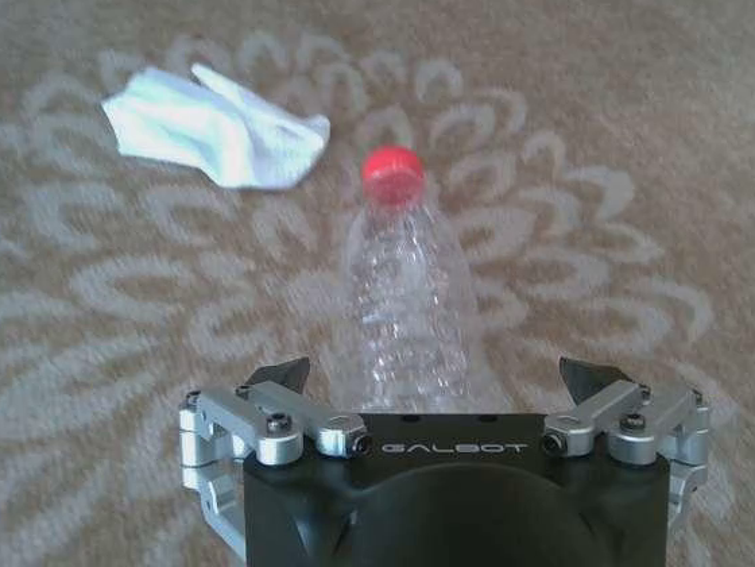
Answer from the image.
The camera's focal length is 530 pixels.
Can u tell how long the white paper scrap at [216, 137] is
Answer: That's around 0.114 m.
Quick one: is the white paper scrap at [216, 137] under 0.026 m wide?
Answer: No.
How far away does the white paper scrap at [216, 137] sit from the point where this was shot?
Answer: Depth: 0.283 m.
